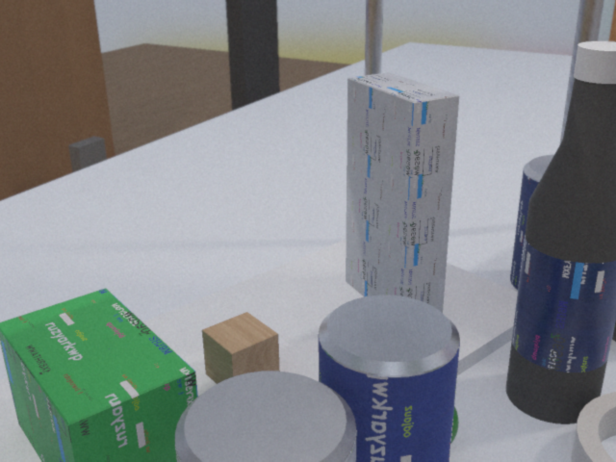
farther object (the spot at (88, 335) | the box at (398, 186)): the box at (398, 186)
the spot at (499, 79) or the bottle at (576, 246) in front: the bottle at (576, 246)
the spot at (471, 177) camera depth: 85.8 cm
dist the bottle at (576, 246) to the cube at (240, 347): 21.0 cm
